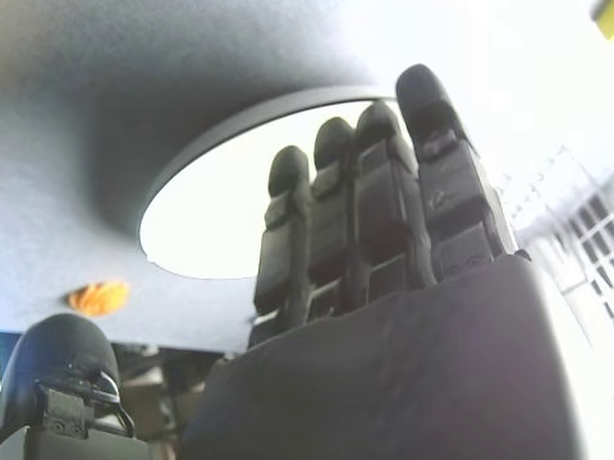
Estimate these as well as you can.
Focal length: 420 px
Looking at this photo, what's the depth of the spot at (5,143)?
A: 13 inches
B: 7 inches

B

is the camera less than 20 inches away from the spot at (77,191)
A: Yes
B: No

A

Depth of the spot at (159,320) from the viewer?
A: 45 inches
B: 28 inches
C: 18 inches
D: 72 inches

C

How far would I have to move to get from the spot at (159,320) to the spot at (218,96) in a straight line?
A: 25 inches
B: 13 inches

B

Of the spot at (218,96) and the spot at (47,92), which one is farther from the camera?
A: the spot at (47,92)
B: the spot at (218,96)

B

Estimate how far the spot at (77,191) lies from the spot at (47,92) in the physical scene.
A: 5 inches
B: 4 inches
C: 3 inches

C

